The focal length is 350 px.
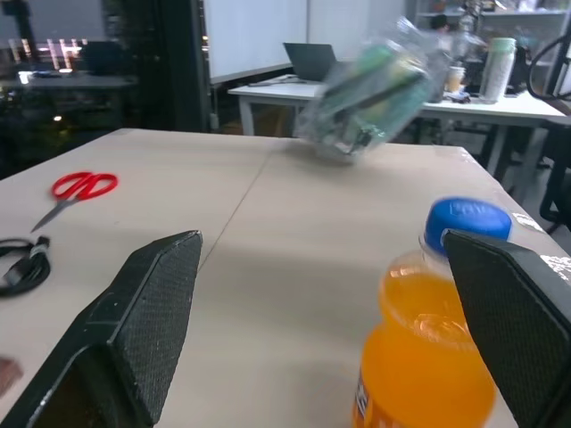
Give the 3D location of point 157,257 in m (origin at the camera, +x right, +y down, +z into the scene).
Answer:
(-0.027, 0.009, 0.075)

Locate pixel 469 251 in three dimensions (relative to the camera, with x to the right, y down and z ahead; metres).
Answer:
(0.047, 0.009, 0.089)

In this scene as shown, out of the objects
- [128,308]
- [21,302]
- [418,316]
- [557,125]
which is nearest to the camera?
[128,308]

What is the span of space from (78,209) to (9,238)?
8.2 centimetres

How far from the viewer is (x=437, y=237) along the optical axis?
11.8 cm

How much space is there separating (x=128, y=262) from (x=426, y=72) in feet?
1.917

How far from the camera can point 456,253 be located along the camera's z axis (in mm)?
97

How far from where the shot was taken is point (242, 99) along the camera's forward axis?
4.442ft

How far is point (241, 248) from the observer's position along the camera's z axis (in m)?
0.364

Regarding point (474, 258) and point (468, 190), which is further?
point (468, 190)

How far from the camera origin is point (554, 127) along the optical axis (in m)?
0.995

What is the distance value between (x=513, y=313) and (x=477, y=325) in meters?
0.017

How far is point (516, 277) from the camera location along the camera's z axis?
0.070m

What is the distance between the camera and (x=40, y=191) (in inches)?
18.84

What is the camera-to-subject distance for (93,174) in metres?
0.526

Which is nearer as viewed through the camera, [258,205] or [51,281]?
[51,281]

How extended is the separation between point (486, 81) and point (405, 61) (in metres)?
0.753

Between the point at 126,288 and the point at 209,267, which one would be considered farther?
the point at 209,267

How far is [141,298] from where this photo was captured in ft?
0.214

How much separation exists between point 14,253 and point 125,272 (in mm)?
361

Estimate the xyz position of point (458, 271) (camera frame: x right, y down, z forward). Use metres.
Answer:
(0.047, 0.015, 0.096)

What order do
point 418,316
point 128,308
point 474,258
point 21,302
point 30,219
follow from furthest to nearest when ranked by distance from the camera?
point 30,219 > point 21,302 > point 418,316 > point 474,258 > point 128,308

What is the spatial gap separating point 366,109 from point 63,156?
53.0cm
